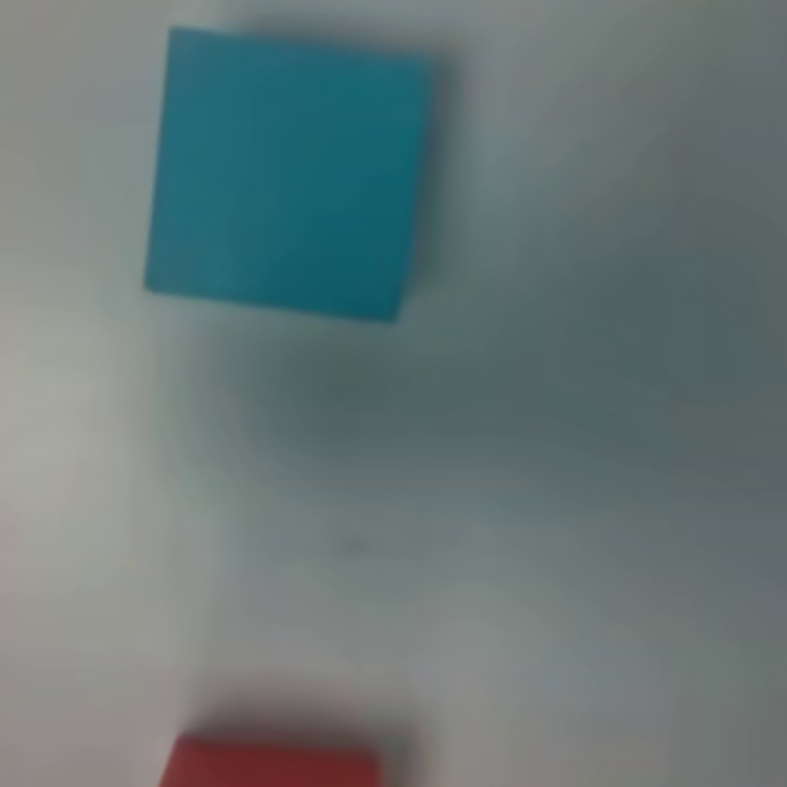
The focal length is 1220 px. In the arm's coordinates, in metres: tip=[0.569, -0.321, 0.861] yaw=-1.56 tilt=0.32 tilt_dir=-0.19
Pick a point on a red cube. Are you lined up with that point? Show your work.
Red cube: pixel (262, 785)
Going straight down, the gripper lands at: (393, 479)
Error right in the image: about -0.025 m
Error up in the image: about -0.051 m
Image right, in the arm's axes = (cos(yaw), sin(yaw)) = (cos(-1.56), sin(-1.56)) = (0.011, -1.000)
Image up, in the arm's axes = (-sin(yaw), cos(yaw)) = (1.000, 0.011)
Move = error right * image right + error up * image up = -0.025 * (0.011, -1.000) + (-0.051) * (1.000, 0.011) = (-0.051, 0.024) m
New position = tip + move = (0.569, -0.321) + (-0.051, 0.024) = (0.518, -0.297) m
Distance to move = sqrt((-0.051)^2 + 0.024^2) = 0.056 m
Lined up (within 0.02 m)? 0.056 >= 0.02, so no
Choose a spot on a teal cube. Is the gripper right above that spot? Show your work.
Teal cube: pixel (293, 171)
Going straight down, the gripper lands at: (393, 479)
Error right in the image: about -0.016 m
Error up in the image: about 0.054 m
Image right, in the arm's axes = (cos(yaw), sin(yaw)) = (cos(-1.56), sin(-1.56)) = (0.011, -1.000)
Image up, in the arm's axes = (-sin(yaw), cos(yaw)) = (1.000, 0.011)
Move = error right * image right + error up * image up = -0.016 * (0.011, -1.000) + 0.054 * (1.000, 0.011) = (0.054, 0.017) m
New position = tip + move = (0.569, -0.321) + (0.054, 0.017) = (0.623, -0.304) m
Distance to move = sqrt(0.054^2 + 0.017^2) = 0.057 m
Lined up (within 0.02 m)? 0.057 >= 0.02, so no
